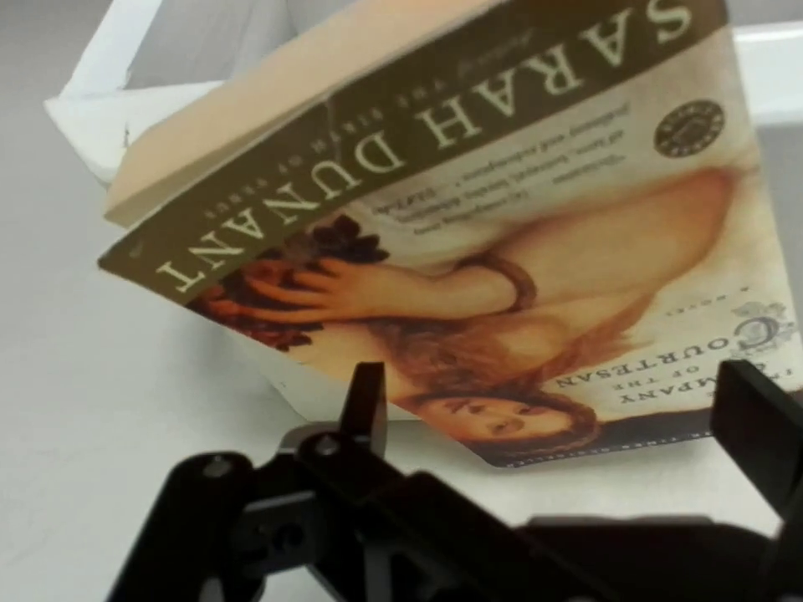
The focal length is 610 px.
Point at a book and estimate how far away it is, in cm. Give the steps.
Position in the image: (488, 227)
Edge pixels: (195, 311), (764, 181)
Size in the image = √((764 − 195)² + (311 − 181)²) = 584 px
True size ≈ 13.6 cm
Depth = focal length × true size ÷ size in the image = 610 × 13.6 ÷ 584 = 14.2 cm
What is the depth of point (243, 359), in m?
0.345
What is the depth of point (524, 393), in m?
0.206
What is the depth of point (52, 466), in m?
0.315
